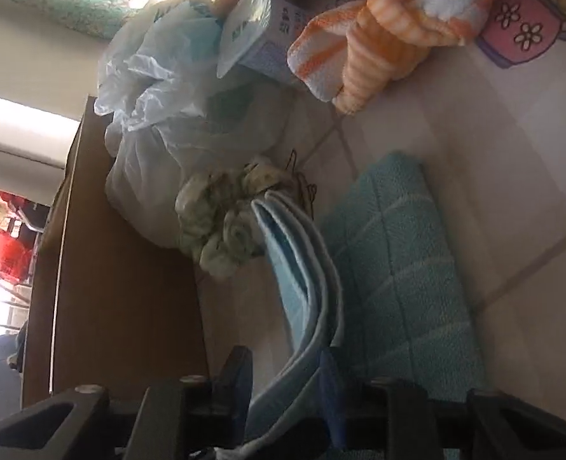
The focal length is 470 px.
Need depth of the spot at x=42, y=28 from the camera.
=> Around 1.822 m
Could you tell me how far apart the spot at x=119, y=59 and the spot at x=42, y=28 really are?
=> Around 1.903 m
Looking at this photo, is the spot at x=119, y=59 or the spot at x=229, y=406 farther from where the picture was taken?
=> The spot at x=119, y=59
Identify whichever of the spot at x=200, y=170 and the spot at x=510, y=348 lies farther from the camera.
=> The spot at x=200, y=170
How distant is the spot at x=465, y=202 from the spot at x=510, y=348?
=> Around 0.065 m
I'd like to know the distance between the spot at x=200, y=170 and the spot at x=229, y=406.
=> Around 0.261 m
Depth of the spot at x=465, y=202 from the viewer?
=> Around 0.189 m
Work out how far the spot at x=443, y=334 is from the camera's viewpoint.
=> Around 0.168 m
